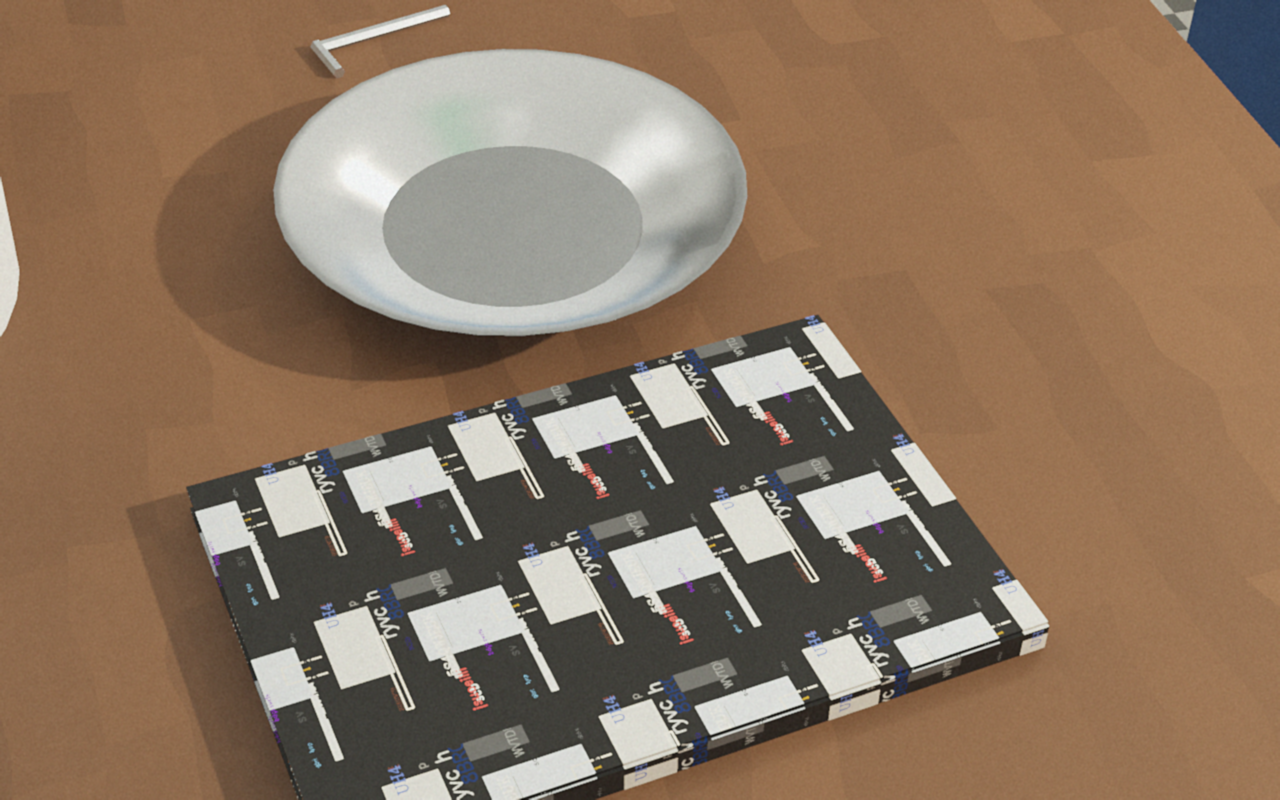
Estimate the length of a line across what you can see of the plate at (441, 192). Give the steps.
Real span ≈ 15.5 cm
Endpoints: (274, 192), (746, 192)
Span in the image = 746 - 274 = 472 px
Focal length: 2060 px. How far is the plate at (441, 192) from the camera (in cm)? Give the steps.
Depth = focal length × real span / span in the image = 2060 × 15.5 / 472 = 67.6 cm
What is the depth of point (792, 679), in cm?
54.6
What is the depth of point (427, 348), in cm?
65.5
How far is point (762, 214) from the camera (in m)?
0.709
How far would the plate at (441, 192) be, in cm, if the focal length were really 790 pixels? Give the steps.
Depth = focal length × real span / span in the image = 790 × 15.5 / 472 = 25.9 cm
